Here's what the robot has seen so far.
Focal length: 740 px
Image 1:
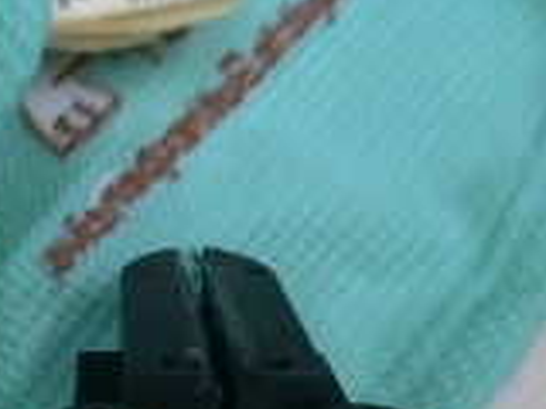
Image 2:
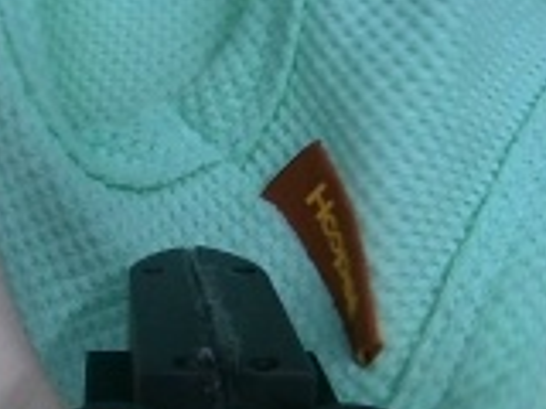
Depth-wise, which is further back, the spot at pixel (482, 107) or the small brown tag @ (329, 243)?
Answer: the spot at pixel (482, 107)
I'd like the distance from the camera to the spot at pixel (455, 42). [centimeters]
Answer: 13.0 centimetres
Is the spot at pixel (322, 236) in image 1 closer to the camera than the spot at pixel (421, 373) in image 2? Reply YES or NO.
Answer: NO
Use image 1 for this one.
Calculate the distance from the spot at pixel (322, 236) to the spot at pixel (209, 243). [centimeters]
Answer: 2.7 centimetres
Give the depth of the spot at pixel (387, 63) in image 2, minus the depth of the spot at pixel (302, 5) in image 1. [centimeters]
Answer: -2.0 centimetres
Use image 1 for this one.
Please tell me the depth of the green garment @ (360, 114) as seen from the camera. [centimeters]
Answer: 14.1 centimetres
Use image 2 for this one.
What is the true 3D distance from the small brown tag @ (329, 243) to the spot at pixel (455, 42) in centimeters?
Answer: 4.7 centimetres
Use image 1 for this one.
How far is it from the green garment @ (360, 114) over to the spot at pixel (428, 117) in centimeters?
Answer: 1.3 centimetres
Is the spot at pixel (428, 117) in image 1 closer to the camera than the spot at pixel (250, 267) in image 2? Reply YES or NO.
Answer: NO
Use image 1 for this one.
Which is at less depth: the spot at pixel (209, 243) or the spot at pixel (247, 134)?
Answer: the spot at pixel (209, 243)
